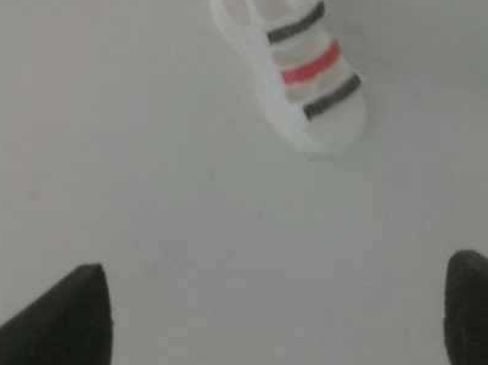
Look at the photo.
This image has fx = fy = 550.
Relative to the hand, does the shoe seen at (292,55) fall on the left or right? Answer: Right, no doubt.
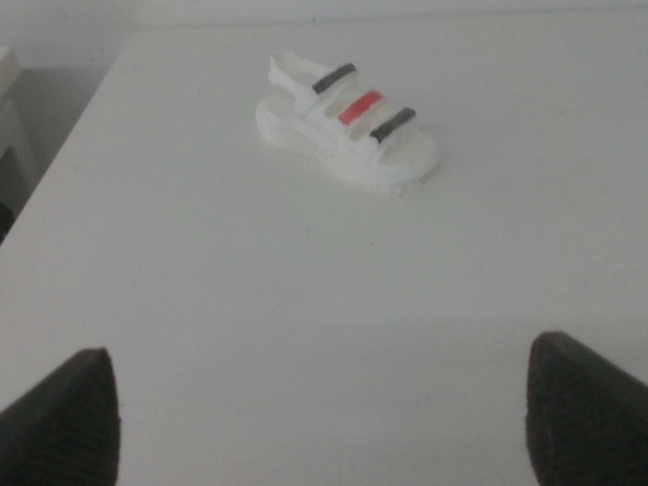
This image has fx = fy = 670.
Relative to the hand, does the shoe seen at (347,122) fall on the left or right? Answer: Right, no doubt.
